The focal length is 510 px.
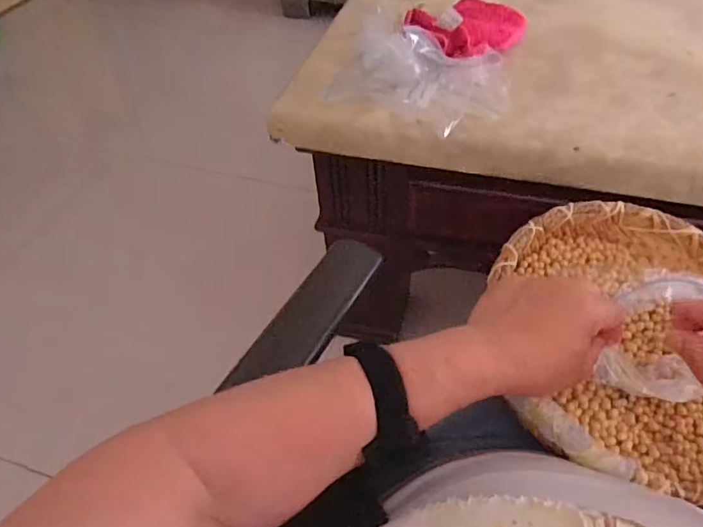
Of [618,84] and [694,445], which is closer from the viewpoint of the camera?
[694,445]

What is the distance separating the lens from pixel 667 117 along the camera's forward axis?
56.0 centimetres

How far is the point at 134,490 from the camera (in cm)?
21.5

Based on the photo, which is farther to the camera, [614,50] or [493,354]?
[614,50]

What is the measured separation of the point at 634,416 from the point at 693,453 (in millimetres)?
43

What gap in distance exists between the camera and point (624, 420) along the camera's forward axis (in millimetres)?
379

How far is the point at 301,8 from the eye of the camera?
1.722 m

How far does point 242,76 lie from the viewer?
5.813ft

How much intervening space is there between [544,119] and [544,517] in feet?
1.512

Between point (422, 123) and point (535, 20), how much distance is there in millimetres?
293

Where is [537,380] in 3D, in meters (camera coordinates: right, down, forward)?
(0.117, 0.073, 0.314)

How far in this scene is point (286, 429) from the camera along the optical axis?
254 mm

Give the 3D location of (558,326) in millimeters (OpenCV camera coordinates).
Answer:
(132, 40, 318)

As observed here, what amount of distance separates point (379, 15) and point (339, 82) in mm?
94

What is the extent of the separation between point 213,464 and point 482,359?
0.161 meters

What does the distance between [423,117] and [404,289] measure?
0.434 metres

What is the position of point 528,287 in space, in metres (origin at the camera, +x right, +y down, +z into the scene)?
(0.124, 0.017, 0.351)

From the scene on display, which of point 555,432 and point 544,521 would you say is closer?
point 544,521

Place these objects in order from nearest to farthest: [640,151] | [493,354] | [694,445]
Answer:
[493,354]
[694,445]
[640,151]

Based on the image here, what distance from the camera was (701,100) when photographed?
1.895 feet

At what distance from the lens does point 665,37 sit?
685mm

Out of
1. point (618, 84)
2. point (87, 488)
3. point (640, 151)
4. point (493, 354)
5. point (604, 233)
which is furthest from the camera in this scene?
point (618, 84)

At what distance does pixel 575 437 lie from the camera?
324 millimetres
